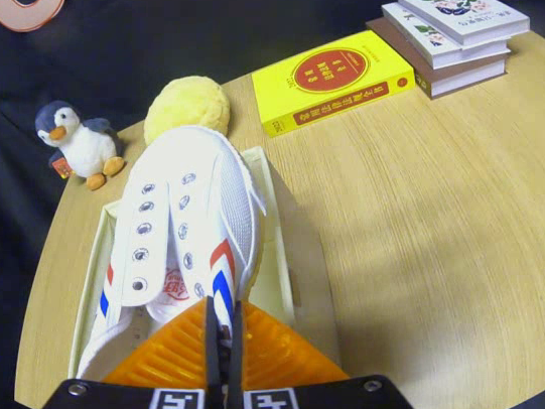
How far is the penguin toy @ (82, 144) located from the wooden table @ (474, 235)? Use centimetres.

roughly 70.7 centimetres

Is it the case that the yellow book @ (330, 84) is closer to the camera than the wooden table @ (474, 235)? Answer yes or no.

no

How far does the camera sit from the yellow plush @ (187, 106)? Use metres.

I'd estimate 0.514 metres.

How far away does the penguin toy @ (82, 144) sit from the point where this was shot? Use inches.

It's 23.6 inches away.

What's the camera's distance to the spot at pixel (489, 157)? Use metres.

It's about 0.368 metres away.

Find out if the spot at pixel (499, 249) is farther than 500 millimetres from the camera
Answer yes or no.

no

